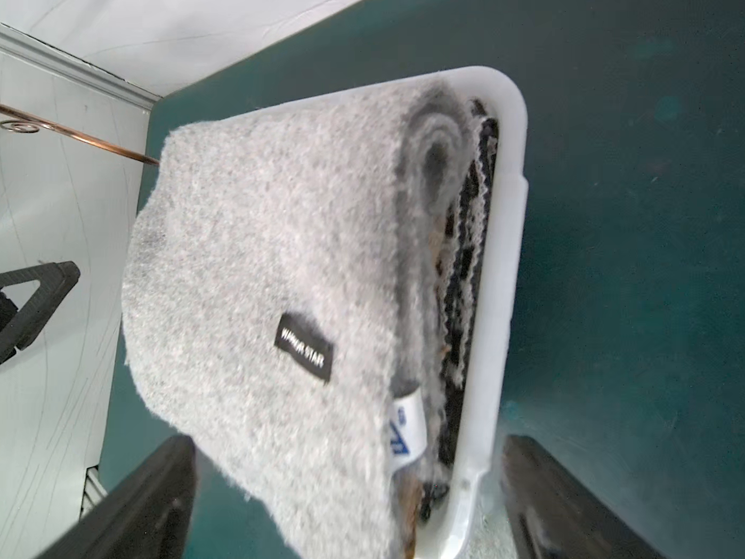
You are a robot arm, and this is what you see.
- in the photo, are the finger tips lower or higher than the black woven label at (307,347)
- Lower
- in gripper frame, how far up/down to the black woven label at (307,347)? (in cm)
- Down: 2.4 centimeters
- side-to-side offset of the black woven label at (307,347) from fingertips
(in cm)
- Left: 1.7 centimeters
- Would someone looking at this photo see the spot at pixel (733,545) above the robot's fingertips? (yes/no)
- No
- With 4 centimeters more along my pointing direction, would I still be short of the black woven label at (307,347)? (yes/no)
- Yes
